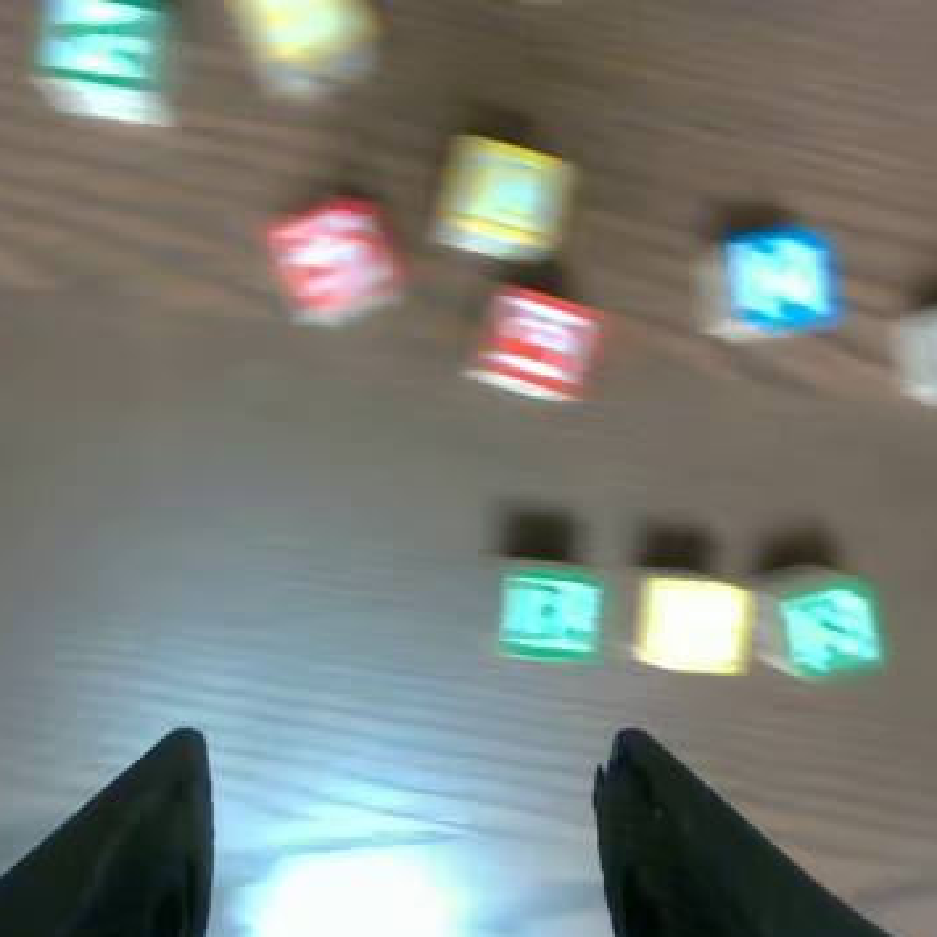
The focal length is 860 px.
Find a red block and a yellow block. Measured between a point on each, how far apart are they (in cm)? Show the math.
Red block: pixel (537, 357), depth ≈ 28.2 cm
Yellow block: pixel (695, 611), depth ≈ 28.8 cm
Gap across the image ≈ 10.0 cm
Depth gap = 28.8 - 28.2 = 0.6 cm
Straight-line distance = √(gap across the image² + depth gap²) = √(10.0² + 0.6²) = 10.0 cm
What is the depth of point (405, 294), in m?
0.31
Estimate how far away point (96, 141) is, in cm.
30.1
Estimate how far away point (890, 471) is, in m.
0.32
